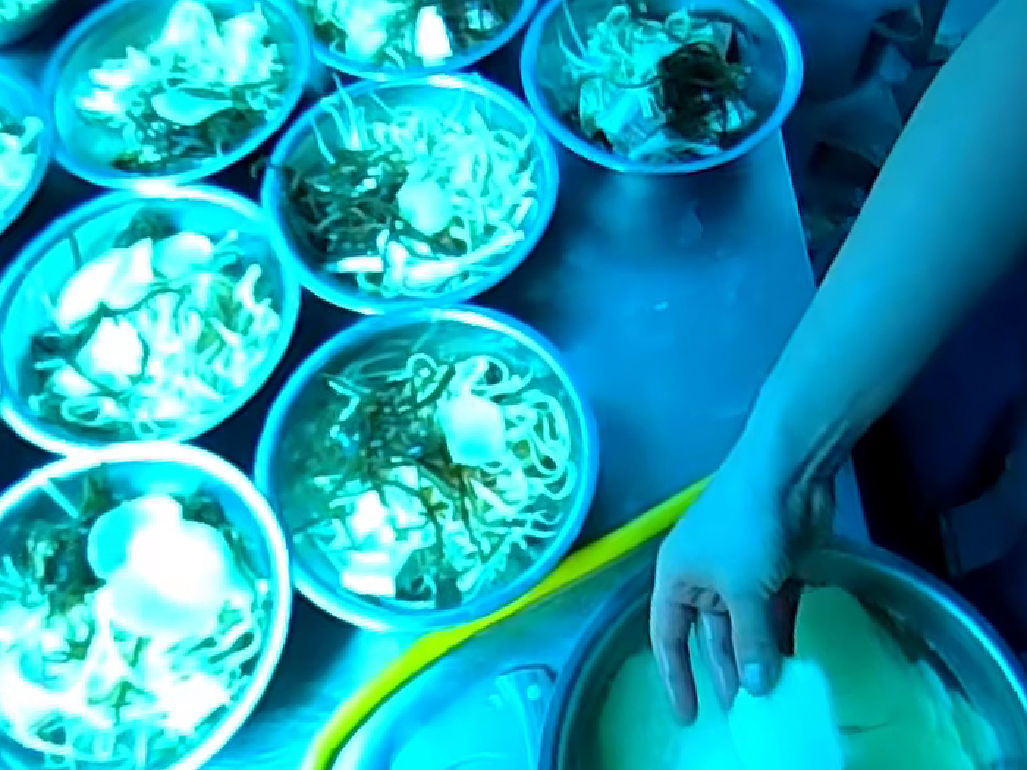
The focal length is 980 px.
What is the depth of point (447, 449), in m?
0.55
